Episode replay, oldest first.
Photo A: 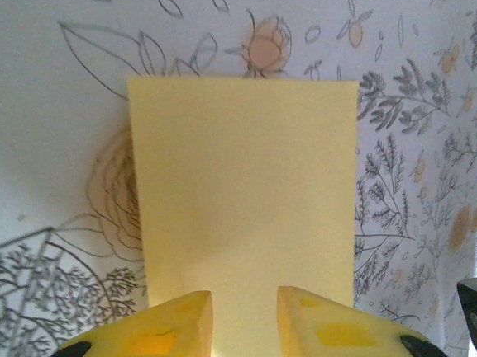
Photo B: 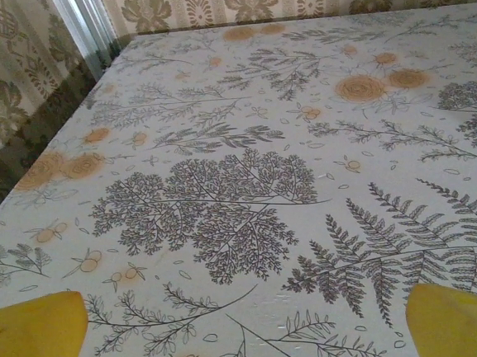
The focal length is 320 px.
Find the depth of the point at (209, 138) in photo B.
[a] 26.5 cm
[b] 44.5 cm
[a] 26.5 cm
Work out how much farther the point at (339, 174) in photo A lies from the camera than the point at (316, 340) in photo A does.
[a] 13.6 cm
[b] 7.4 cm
[b] 7.4 cm
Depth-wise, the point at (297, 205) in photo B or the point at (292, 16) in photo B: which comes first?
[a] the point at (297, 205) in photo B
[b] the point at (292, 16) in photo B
[a] the point at (297, 205) in photo B
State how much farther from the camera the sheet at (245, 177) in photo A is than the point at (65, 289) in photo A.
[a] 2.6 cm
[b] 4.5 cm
[a] 2.6 cm
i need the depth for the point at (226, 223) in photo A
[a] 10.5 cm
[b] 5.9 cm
[a] 10.5 cm
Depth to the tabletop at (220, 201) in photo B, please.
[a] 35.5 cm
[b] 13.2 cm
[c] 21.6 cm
[c] 21.6 cm
